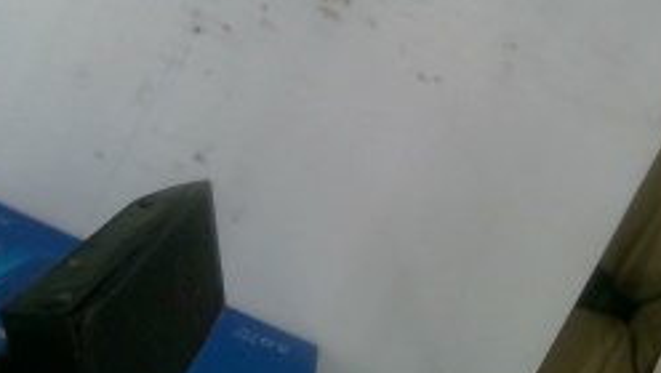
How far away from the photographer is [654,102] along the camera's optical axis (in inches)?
13.82

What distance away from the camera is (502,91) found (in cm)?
35.2

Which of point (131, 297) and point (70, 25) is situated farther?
point (70, 25)

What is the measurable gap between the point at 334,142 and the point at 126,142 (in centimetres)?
12.2

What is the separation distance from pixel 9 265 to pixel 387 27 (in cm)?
23.3

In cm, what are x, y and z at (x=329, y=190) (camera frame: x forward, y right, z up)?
(36.0, 0.1, -0.2)

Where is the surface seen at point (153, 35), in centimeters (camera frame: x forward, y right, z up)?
(35.0, -10.2, 8.8)

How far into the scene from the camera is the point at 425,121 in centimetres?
35.5

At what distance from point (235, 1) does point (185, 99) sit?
65 millimetres

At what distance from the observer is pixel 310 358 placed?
345 millimetres

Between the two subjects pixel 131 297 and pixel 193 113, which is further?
pixel 193 113

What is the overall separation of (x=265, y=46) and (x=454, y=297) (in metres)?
0.195

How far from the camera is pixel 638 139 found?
35.4cm

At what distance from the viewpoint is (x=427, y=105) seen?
0.354 meters

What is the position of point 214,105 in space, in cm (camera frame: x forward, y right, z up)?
(35.4, -6.7, 4.9)

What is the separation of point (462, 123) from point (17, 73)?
262 millimetres

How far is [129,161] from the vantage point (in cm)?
35.9

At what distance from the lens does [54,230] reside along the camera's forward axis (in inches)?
13.78

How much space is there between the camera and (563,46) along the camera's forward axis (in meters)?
0.349

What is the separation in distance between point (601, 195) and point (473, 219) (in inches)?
3.40
